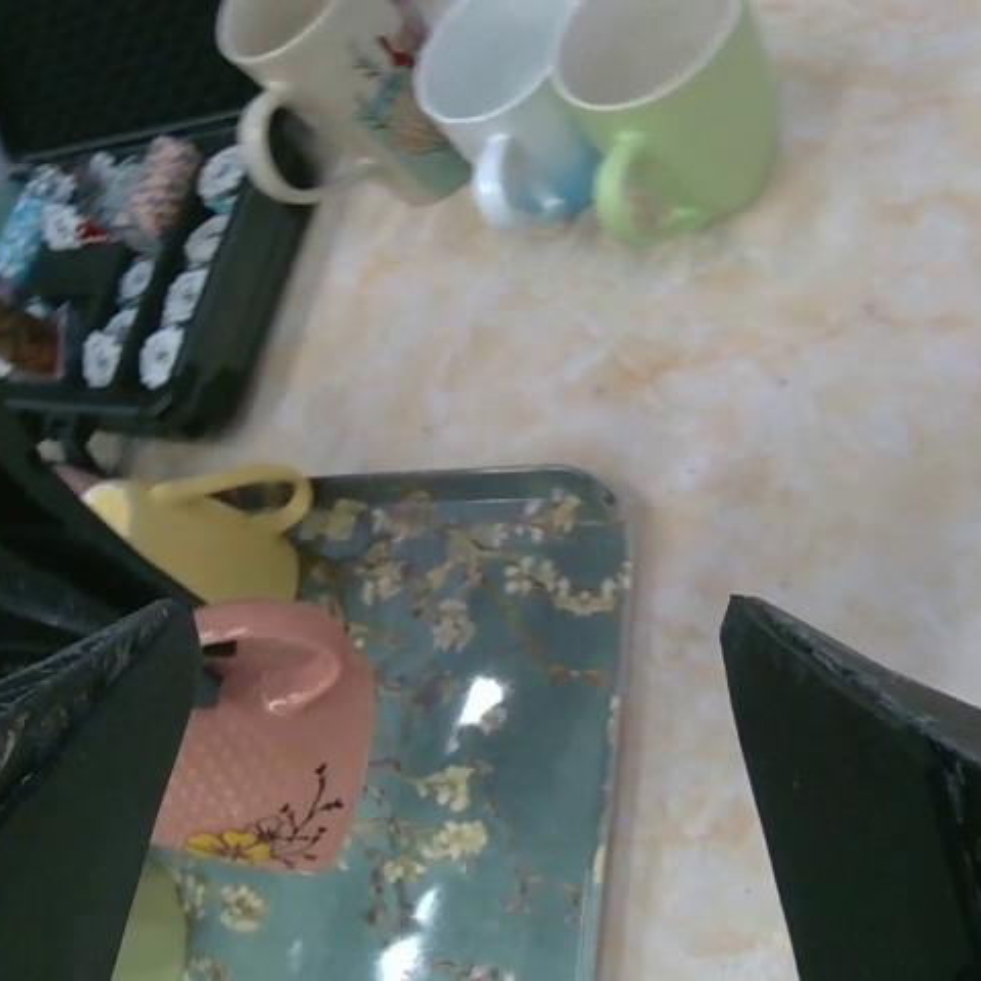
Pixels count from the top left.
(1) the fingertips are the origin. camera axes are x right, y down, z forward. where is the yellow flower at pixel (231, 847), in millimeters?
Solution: (-75, 90, 127)
